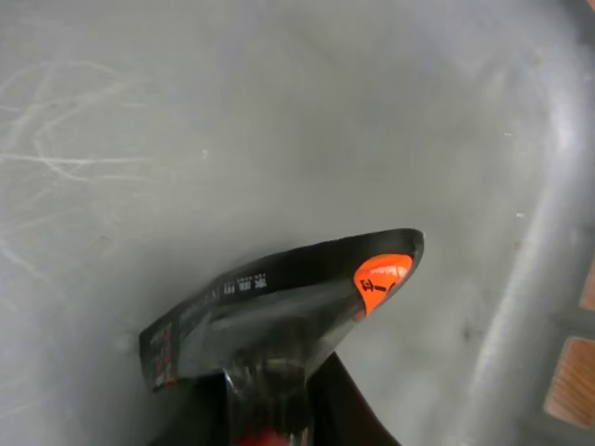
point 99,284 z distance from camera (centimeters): 9.6
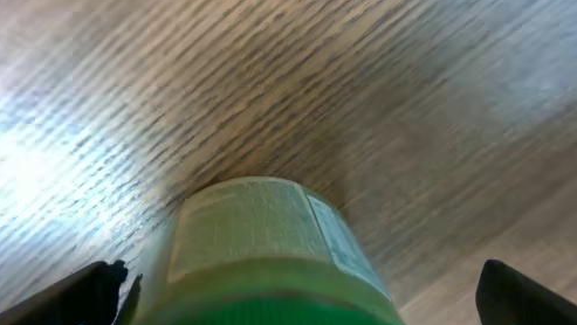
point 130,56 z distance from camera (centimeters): 10.8
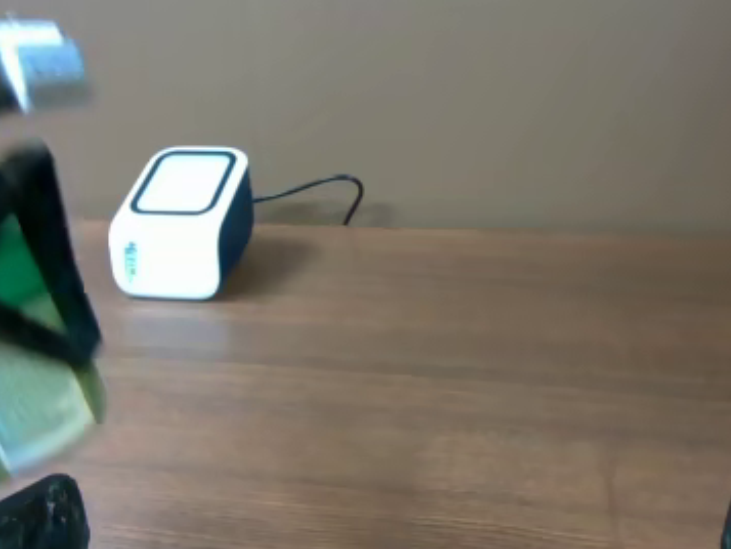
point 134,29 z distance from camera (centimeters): 61.5
